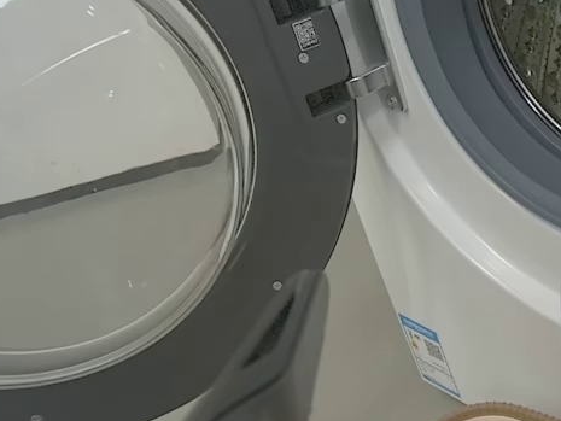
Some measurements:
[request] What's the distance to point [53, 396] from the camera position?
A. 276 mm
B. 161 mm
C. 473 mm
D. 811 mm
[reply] C. 473 mm
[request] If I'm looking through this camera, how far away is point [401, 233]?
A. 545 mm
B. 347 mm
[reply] A. 545 mm
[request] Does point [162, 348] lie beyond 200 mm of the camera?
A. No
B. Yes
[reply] B. Yes
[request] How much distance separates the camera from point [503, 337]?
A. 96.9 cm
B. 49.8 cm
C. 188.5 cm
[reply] B. 49.8 cm
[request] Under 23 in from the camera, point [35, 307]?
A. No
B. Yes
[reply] B. Yes
